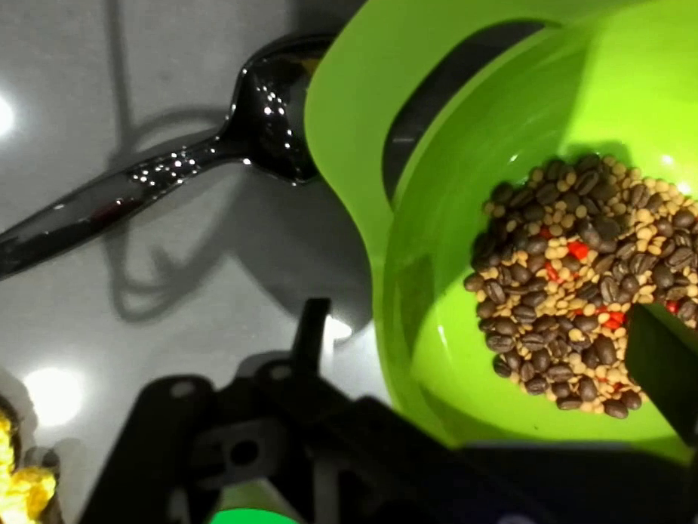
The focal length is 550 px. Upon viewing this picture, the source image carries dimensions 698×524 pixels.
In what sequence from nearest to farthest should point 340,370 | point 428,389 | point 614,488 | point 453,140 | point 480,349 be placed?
point 614,488, point 453,140, point 428,389, point 480,349, point 340,370

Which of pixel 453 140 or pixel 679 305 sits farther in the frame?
pixel 679 305

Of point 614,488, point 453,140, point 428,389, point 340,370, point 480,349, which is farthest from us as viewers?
point 340,370

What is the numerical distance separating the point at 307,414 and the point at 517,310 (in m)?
0.168

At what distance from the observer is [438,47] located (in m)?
0.163

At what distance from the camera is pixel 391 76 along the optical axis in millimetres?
166

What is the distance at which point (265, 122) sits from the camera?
23.8cm

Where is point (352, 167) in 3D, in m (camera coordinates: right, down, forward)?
(0.001, -0.029, 0.172)

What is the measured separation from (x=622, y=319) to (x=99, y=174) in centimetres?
25.0

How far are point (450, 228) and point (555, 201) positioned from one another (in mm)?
48

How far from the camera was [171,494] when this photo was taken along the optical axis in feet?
0.272

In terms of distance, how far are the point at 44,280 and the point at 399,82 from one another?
0.209 meters

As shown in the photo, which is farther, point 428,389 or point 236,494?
point 236,494

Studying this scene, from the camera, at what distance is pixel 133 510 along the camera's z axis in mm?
80

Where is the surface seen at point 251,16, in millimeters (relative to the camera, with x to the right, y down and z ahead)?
(-43, -109, 250)

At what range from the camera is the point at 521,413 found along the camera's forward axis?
0.799 feet

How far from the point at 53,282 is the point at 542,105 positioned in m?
0.242

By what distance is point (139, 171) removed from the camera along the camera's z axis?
0.820ft

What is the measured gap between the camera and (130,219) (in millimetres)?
270

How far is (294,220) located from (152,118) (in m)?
0.080

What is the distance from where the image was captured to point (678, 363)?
130 millimetres

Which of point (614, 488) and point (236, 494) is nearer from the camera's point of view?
point (614, 488)

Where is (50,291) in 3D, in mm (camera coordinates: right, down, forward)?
(-146, 15, 281)
